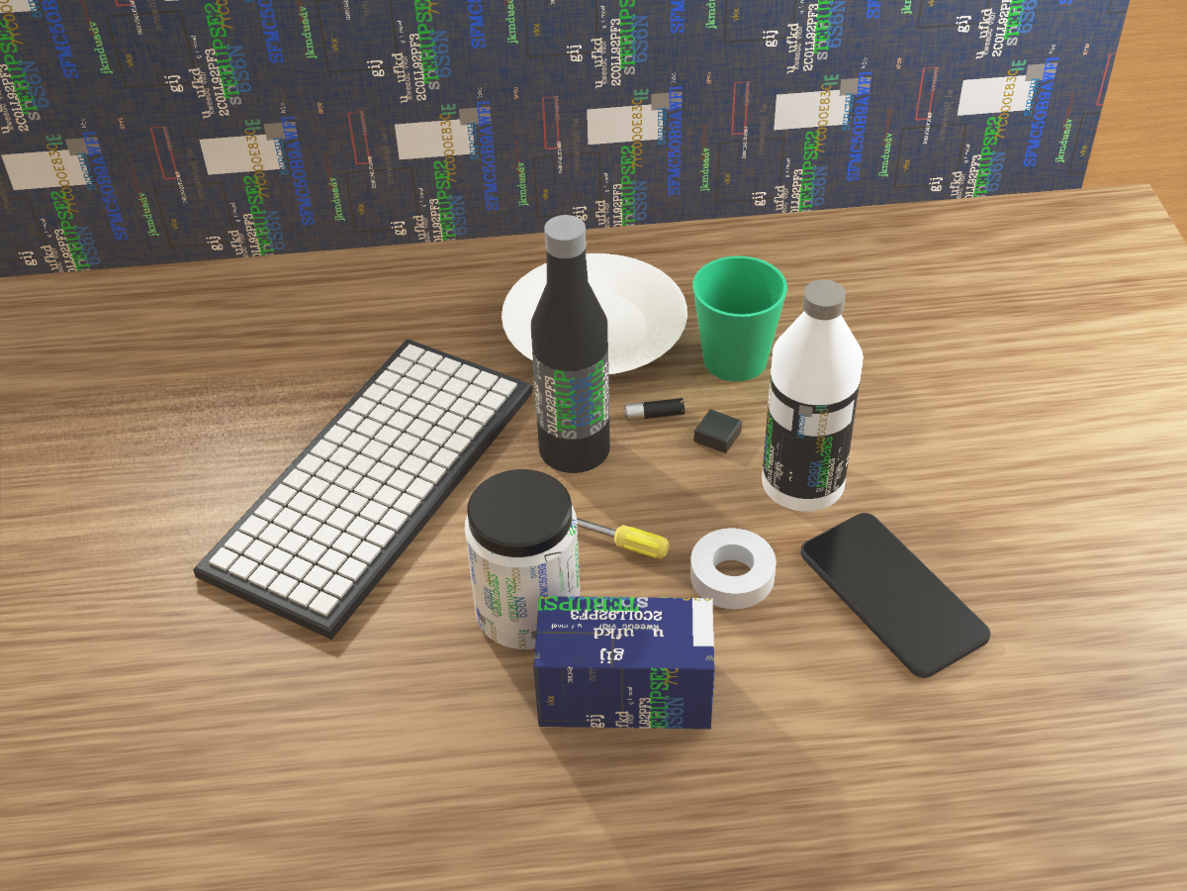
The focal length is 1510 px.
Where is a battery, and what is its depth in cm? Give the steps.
Location: (654, 409)
Endpoints: (624, 412), (684, 406)
Span in pixels = sqrt((684 - 624)^2 + (412 - 406)^2) = 60 px
Actual span: about 5.2 cm
Depth = focal length * actual span / span in pixels = 1510 * 5.2 / 60 = 130.9 cm
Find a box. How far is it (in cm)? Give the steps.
Location: (624, 662)
Endpoints: (534, 661), (713, 663)
Span in pixels = sqrt((713 - 534)^2 + (663 - 661)^2) = 179 px
Actual span: about 12.2 cm
Depth = focal length * actual span / span in pixels = 1510 * 12.2 / 179 = 102.9 cm
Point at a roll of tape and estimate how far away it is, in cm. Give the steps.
Location: (733, 586)
Endpoints: (690, 568), (775, 568)
Span in pixels = 775 - 690 = 85 px
Actual span: about 6.4 cm
Depth = focal length * actual span / span in pixels = 1510 * 6.4 / 85 = 113.7 cm
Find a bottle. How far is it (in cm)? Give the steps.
Location: (812, 404)
Endpoints: (769, 390), (857, 400)
Span in pixels = sqrt((857 - 769)^2 + (400 - 390)^2) = 89 px
Actual span: about 6.6 cm
Depth = focal length * actual span / span in pixels = 1510 * 6.6 / 89 = 112.0 cm
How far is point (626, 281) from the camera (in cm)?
140.3
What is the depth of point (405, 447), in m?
1.251
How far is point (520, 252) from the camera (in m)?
1.454
